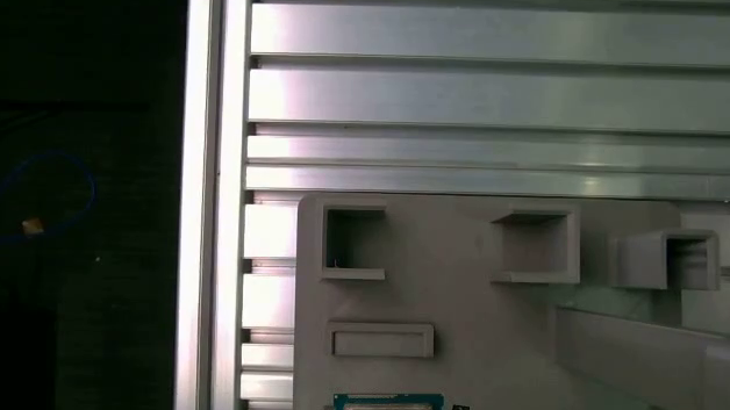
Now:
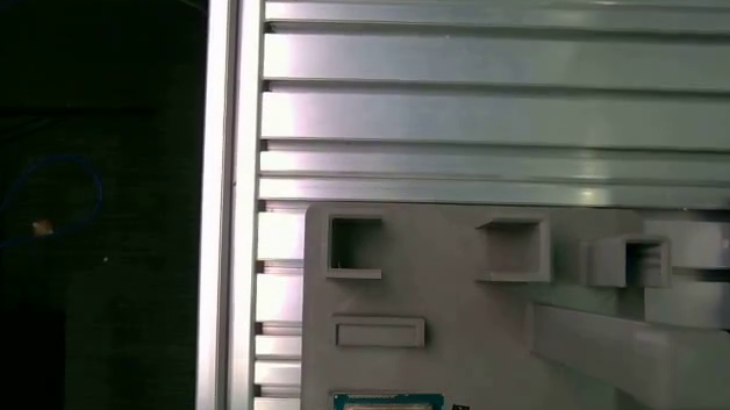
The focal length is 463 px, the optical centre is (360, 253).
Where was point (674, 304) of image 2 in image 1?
[715, 308]
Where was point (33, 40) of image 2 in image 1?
[23, 33]
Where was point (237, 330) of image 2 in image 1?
[221, 337]
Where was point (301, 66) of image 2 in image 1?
[293, 40]
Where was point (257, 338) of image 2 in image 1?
[243, 346]
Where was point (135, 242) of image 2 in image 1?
[128, 241]
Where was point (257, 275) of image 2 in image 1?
[244, 276]
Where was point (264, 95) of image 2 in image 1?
[251, 73]
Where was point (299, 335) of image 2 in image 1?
[291, 343]
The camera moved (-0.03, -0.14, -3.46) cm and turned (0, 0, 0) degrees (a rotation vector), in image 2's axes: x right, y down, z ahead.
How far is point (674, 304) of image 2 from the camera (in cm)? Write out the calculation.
In image 1: (715, 308)
Lens distortion: small
With the camera's turn undone = (715, 308) rotated by (0, 0, 0) degrees = (715, 308)
Shift in x = 715 - 674 = 41 px
Pixels from centre = 715 - 360 = 355 px
Depth = (focal length · move right - pixels from centre · move ahead) / shift = (463 · (-0.03) - 355 · (-3.46)) / 41 = (-13.89 - (-1228.3)) / 41 = 1214.41 / 41 = 29.6 cm
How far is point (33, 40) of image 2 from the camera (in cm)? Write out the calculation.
In image 1: (23, 33)
Lens distortion: small
With the camera's turn undone = (23, 33) rotated by (0, 0, 0) degrees = (23, 33)
Shift in x = 23 - 33 = -10 px
Pixels from centre = 23 - 360 = -337 px
Depth = (focal length · move right - pixels from centre · move ahead) / shift = (463 · (-0.03) - (-337) · (-3.46)) / (-10) = (-13.89 - 1166.02) / (-10) = -1179.91 / (-10) = 118.0 cm
